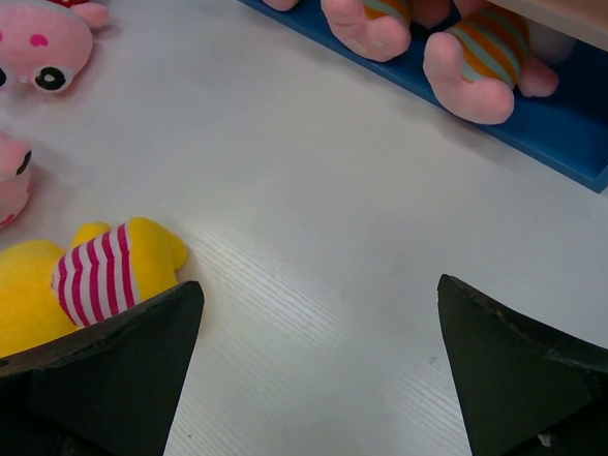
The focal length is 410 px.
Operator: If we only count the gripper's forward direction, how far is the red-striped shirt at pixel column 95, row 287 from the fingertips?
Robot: approx. 7.8 cm
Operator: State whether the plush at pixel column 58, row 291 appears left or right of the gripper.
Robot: left
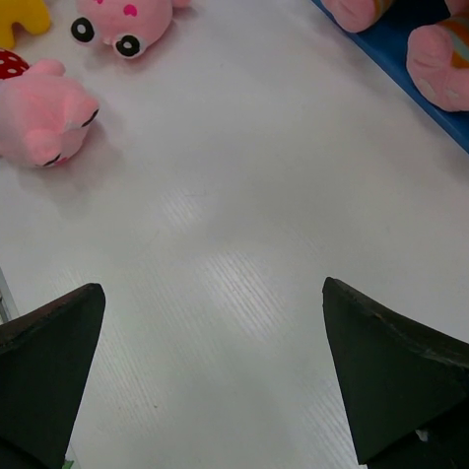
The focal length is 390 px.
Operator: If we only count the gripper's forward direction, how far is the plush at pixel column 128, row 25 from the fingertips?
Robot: approx. 41.2 cm
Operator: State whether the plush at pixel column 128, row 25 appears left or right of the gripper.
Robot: left
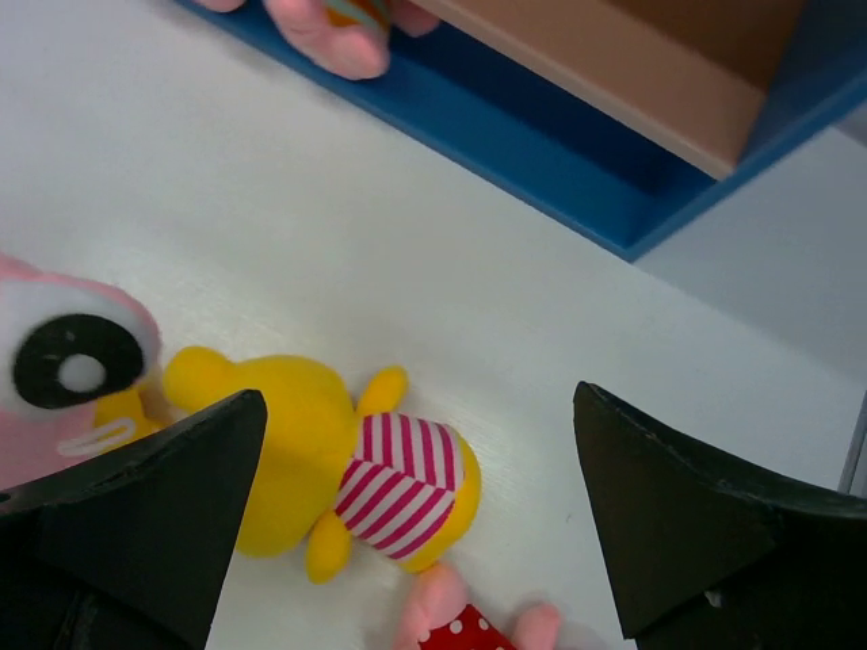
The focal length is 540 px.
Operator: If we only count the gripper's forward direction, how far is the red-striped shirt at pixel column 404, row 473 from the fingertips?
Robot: approx. 5.2 cm
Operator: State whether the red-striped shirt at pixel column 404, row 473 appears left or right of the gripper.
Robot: left
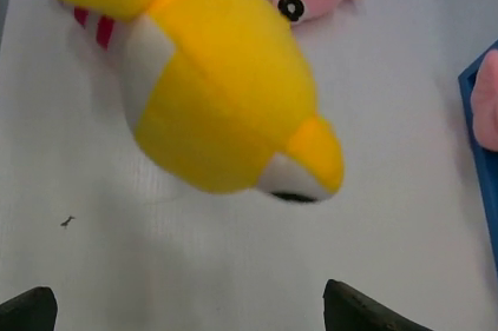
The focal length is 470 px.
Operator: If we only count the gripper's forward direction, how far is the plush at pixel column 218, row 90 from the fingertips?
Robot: approx. 7.1 cm
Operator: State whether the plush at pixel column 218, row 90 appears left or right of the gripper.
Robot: right
